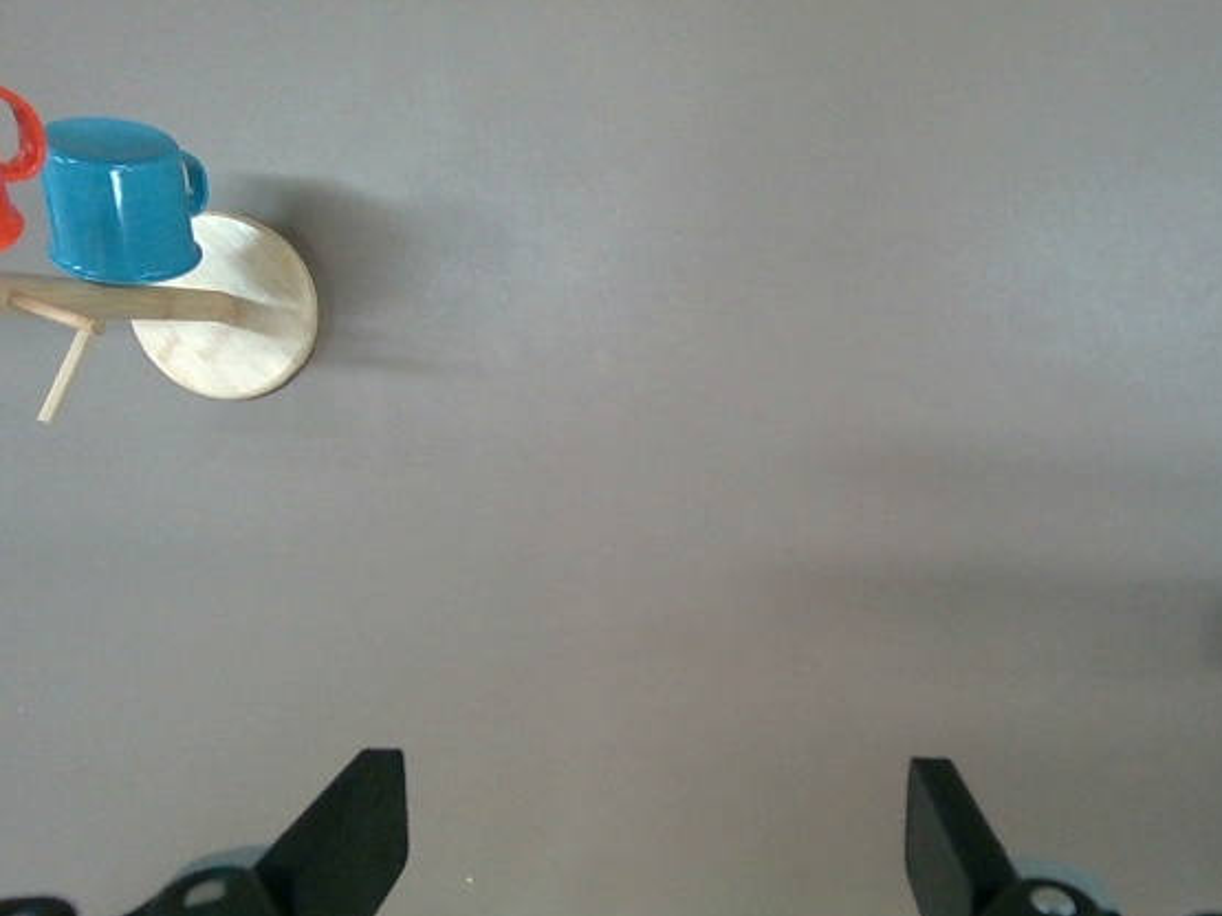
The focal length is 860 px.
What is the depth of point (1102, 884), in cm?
70.2
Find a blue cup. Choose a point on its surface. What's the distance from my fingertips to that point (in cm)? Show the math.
Where the fingertips would meet: at (657, 805), depth ≈ 16.4 cm
Blue cup: at (124, 192), depth ≈ 45.3 cm
Forward = object depth − fingertip depth = 45.3 − 16.4 = 28.9 cm
Right of the fingertips ≈ -30.4 cm
Down from the fingertips ≈ -21.8 cm
Total distance = √(forward² + right² + down²) = √(28.9² + (-30.4)² + (-21.8)²) = 47.3 cm
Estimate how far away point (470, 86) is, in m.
0.59
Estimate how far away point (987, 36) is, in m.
0.59
